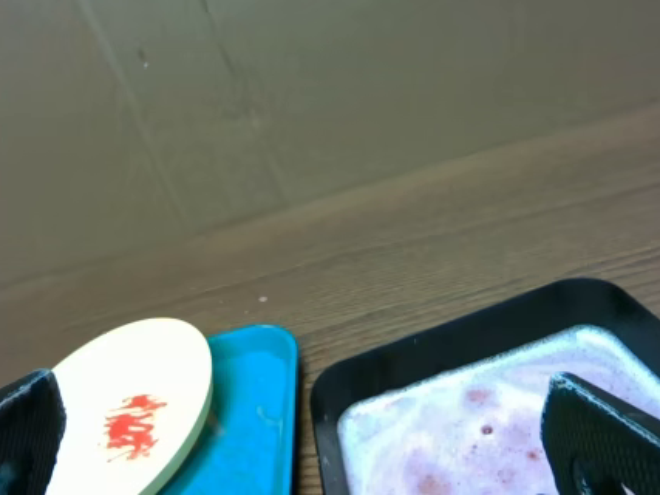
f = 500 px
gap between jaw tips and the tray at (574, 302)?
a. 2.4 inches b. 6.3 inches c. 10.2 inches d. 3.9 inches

c.

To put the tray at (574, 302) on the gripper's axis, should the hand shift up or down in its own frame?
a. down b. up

a.

